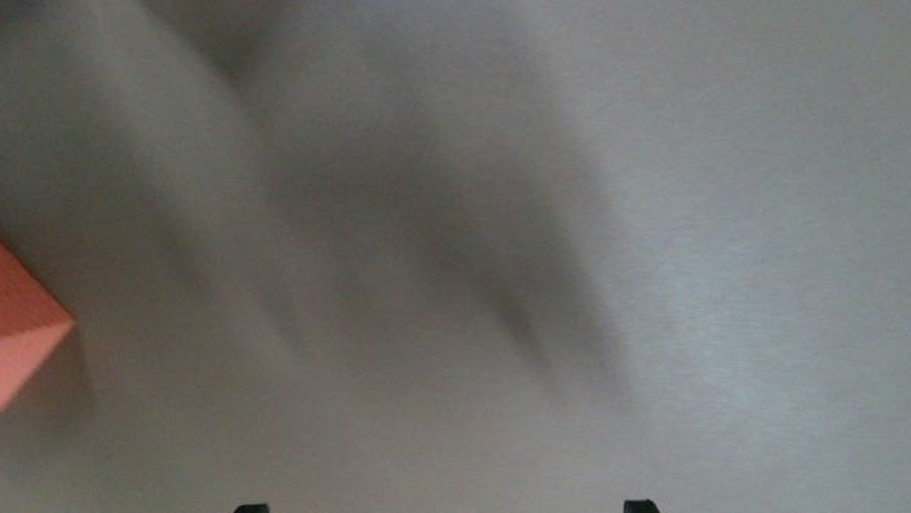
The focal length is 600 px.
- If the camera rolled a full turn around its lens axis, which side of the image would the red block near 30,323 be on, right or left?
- left
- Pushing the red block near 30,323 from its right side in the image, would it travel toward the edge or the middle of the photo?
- the edge
